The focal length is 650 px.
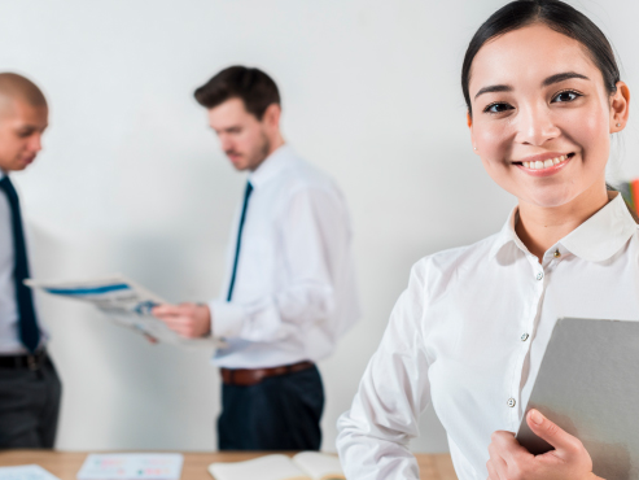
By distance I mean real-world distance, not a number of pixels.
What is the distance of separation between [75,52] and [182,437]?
4.91ft

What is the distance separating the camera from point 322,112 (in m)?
2.45

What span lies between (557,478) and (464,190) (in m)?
1.84

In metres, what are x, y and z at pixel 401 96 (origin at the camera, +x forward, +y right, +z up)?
(2.43, 0.31, 0.54)

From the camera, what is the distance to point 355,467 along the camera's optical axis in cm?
94

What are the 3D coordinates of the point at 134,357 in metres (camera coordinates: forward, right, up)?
(2.47, -0.68, -0.43)

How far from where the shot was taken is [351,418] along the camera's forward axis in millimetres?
992

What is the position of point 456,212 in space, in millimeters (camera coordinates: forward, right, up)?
(2401, 516, 105)

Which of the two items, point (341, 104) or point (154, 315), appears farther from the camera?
point (341, 104)

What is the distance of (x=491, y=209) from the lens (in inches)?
93.5

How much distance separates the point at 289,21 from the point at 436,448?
5.56ft

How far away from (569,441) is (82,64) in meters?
2.38

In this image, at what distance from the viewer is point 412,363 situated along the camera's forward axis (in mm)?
933

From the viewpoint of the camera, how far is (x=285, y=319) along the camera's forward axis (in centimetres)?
221

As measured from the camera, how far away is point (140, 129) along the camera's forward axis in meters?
2.50

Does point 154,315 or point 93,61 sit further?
point 93,61

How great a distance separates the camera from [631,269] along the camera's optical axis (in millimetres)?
781

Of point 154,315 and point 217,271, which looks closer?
point 154,315

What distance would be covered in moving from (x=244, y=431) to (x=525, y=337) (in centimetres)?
168

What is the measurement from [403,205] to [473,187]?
271 millimetres

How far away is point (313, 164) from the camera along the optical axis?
95.5 inches
